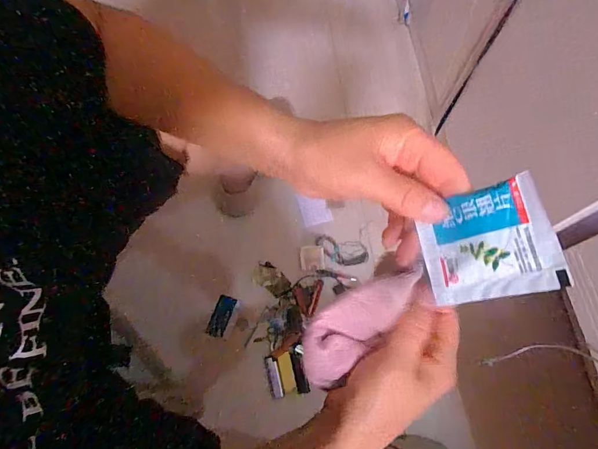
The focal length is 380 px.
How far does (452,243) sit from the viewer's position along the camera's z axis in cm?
23.6

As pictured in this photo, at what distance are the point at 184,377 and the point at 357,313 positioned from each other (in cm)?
60.8

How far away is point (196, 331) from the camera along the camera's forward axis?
0.783 m

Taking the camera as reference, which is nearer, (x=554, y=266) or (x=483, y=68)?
(x=554, y=266)

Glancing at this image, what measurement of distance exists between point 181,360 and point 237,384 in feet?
0.396

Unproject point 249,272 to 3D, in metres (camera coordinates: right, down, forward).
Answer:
(-0.109, 0.105, 0.841)

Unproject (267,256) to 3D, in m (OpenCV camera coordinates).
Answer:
(-0.071, 0.072, 0.858)

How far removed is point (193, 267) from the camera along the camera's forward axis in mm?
838

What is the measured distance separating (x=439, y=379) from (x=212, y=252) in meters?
0.671

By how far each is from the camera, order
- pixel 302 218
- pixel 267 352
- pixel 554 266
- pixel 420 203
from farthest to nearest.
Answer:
pixel 302 218 > pixel 267 352 > pixel 420 203 > pixel 554 266

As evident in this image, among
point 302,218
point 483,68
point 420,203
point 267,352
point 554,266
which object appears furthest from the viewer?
point 302,218

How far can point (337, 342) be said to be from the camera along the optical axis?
10.17 inches

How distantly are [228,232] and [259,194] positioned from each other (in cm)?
11.5

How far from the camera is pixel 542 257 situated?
0.205 m

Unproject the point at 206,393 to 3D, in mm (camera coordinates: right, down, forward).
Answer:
(-178, 323, 734)

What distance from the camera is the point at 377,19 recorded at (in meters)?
1.213

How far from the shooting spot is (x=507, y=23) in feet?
2.079

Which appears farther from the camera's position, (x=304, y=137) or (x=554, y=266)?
(x=304, y=137)

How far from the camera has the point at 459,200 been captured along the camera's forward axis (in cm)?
23.4

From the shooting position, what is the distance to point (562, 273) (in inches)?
7.85

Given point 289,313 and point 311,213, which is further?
point 311,213

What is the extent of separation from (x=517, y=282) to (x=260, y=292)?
25.63 inches
